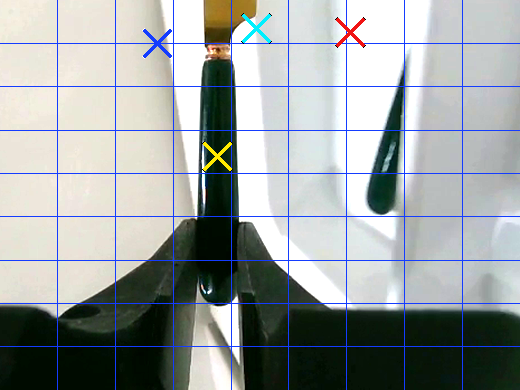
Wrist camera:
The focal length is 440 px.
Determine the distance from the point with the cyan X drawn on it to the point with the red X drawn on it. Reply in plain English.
The vector from the point with the cyan X drawn on it to the point with the red X drawn on it has a length of 41 millimeters.
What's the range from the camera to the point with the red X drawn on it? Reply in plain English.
The distance from the camera to the point with the red X drawn on it is 189 millimeters.
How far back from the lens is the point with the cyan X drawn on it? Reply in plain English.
The distance from the camera to the point with the cyan X drawn on it is 190 millimeters.
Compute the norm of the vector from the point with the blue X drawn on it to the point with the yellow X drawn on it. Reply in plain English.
The point with the yellow X drawn on it lies at a distance from the point with the blue X drawn on it of about 456 millimeters.
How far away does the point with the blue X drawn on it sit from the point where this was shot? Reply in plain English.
The camera is separated from the point with the blue X drawn on it by 535 millimeters.
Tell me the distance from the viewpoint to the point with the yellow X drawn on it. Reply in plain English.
The distance from the camera to the point with the yellow X drawn on it is 133 millimeters.
